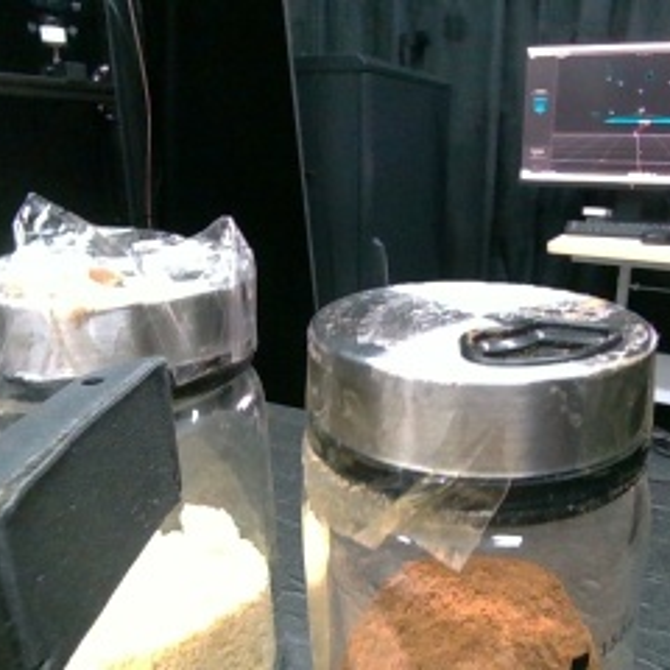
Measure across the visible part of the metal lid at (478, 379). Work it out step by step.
True span ≈ 4.8 cm
Opposite edges: (308, 379), (651, 379)
Span in the image = 651 - 308 = 343 px
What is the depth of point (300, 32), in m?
2.157
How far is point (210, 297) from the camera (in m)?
0.114
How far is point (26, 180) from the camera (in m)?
1.222
